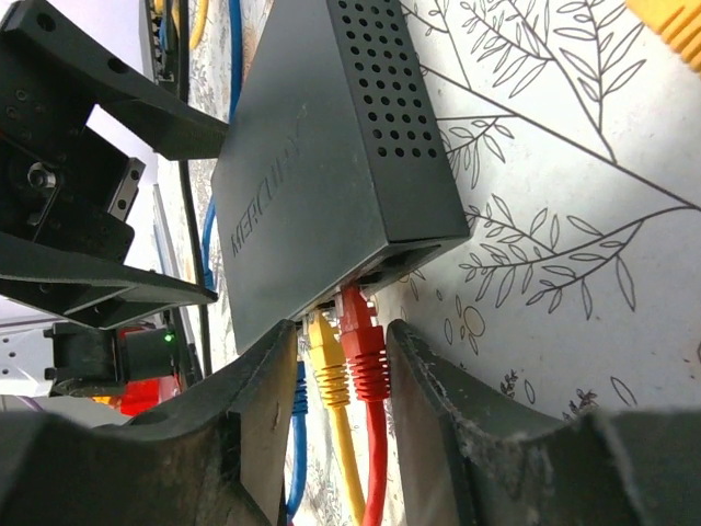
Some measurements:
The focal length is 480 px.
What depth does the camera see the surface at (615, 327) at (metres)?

0.088 m

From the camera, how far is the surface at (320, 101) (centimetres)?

13.4 cm

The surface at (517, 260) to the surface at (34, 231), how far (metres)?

0.222 m

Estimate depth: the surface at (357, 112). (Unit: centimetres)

11.8 cm

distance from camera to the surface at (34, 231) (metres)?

0.223 m

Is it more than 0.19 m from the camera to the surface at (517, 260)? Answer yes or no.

no

